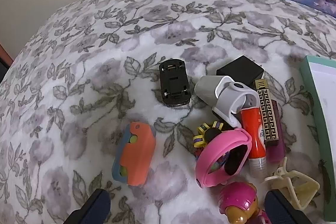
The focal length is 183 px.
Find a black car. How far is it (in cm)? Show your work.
Position in the image: (174, 87)
Edge pixels: (160, 84), (188, 81)
Size in the image = √((188 − 160)² + (84 − 81)²) = 28 px
True size ≈ 3.4 cm
Distance from the camera = focal length × true size ÷ size in the image = 183 × 3.4 ÷ 28 = 22.2 cm
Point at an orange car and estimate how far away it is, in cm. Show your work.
Position in the image: (135, 154)
Edge pixels: (127, 184), (143, 123)
Size in the image = √((143 − 127)² + (184 − 123)²) = 63 px
True size ≈ 6.8 cm
Distance from the camera = focal length × true size ÷ size in the image = 183 × 6.8 ÷ 63 = 19.8 cm
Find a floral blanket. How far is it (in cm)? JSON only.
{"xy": [97, 67], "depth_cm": 26.7}
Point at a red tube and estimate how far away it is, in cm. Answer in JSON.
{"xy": [253, 141], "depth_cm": 17.1}
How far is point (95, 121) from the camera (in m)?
0.230
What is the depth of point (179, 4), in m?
0.319
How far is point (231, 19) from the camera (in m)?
0.275
